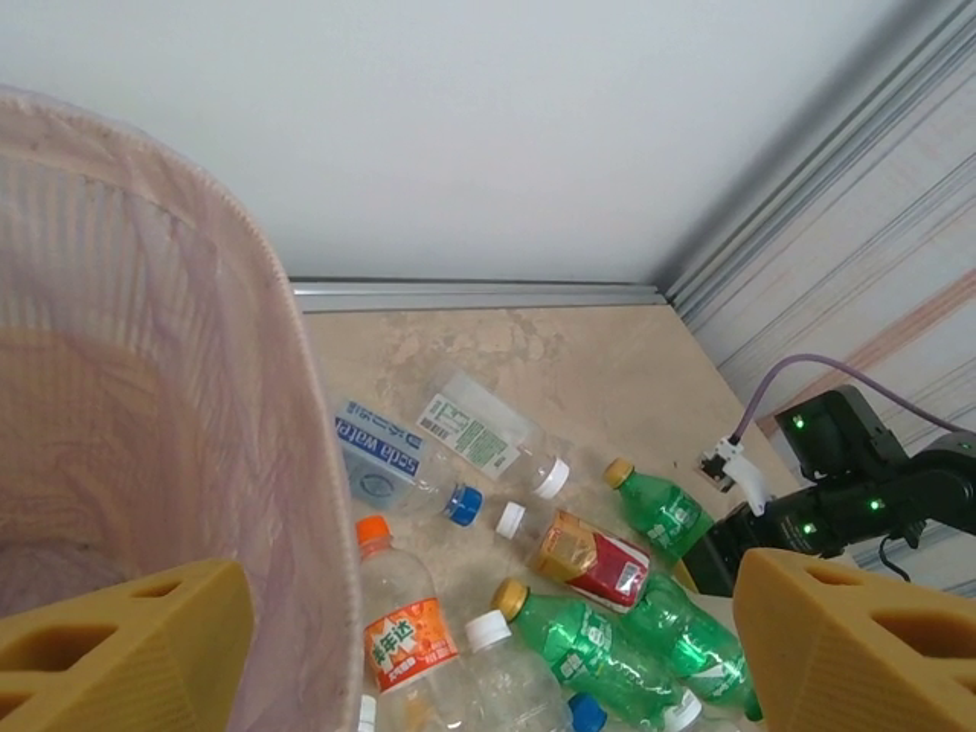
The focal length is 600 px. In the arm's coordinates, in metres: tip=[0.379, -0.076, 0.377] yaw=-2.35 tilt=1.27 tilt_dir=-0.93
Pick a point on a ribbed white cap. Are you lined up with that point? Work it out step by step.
Ribbed white cap: at (490, 626)
Where the gripper would land if lowered vertically: (358, 690)
Gap right in the picture ≈ 0.158 m
Gap up in the picture ≈ 0.127 m
Picture right, in the arm's axes = (cos(yaw), sin(yaw)) = (cos(-2.35), sin(-2.35)) = (-0.703, -0.711)
Picture up, in the arm's axes = (-sin(yaw), cos(yaw)) = (0.711, -0.703)
Move = gap right × picture right + gap up × picture up = 0.158 × (-0.703, -0.711) + 0.127 × (0.711, -0.703) = (-0.021, -0.202) m
New position = tip + move = (0.379, -0.076) + (-0.021, -0.202) = (0.358, -0.278) m
Distance to move = √((-0.021)² + (-0.202)²) = 0.203 m
Lined up (within 0.02 m)? 0.203 ≥ 0.02, so no
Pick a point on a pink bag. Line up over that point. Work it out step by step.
Pink bag: at (168, 441)
Where the gripper would land if lowered vertically: (358, 690)
Gap right in the picture ≈ -0.076 m
Gap up in the picture ≈ 0.130 m
Picture right, in the arm's axes = (cos(yaw), sin(yaw)) = (cos(-2.35), sin(-2.35)) = (-0.703, -0.711)
Picture up, in the arm's axes = (-sin(yaw), cos(yaw)) = (0.711, -0.703)
Move = gap right × picture right + gap up × picture up = -0.076 × (-0.703, -0.711) + 0.130 × (0.711, -0.703) = (0.146, -0.037) m
New position = tip + move = (0.379, -0.076) + (0.146, -0.037) = (0.525, -0.113) m
Distance to move = √(0.146² + (-0.037)²) = 0.151 m
Lined up already (within 0.02 m)? 0.151 ≥ 0.02, so no
